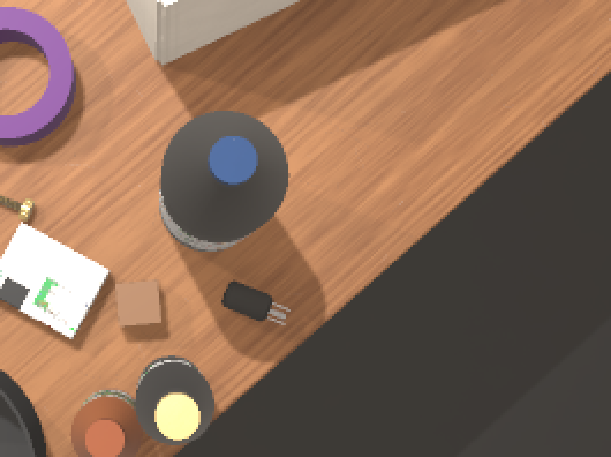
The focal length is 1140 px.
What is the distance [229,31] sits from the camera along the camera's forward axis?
101.8 centimetres

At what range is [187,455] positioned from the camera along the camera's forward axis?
1.789 meters

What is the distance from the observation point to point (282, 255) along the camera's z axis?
1024mm

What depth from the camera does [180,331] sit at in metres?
1.007

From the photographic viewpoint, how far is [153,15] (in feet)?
2.863
